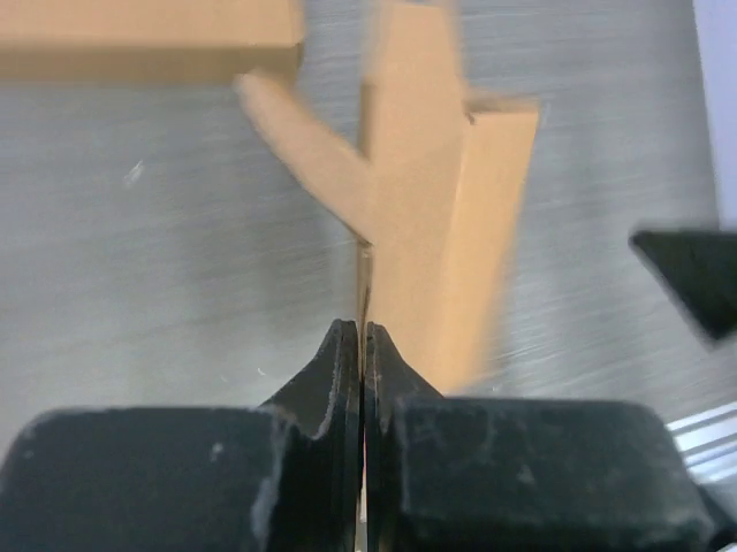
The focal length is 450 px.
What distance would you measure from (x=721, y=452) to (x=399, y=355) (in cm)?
68.1

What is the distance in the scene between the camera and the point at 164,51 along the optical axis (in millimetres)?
358

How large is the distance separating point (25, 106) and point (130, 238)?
0.444 ft

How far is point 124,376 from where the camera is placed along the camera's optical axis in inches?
15.67

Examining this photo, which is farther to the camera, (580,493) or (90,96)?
(90,96)

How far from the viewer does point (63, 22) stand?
1.072ft

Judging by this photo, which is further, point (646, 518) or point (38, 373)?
point (38, 373)

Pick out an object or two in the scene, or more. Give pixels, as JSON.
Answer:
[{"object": "box", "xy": [433, 219]}]

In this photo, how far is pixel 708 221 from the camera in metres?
0.577

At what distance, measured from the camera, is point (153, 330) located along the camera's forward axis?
0.404m

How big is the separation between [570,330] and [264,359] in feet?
1.133

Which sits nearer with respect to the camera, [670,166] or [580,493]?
[580,493]

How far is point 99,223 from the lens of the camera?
0.391 m

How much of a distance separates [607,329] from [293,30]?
18.39 inches

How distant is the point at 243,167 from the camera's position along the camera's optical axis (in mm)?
422

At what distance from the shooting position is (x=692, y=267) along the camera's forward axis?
0.810 feet

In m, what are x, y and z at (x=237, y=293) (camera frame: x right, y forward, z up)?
(-0.123, 0.423, -0.014)

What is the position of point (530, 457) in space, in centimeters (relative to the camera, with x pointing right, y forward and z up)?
(1.1, 3.2, -1.3)
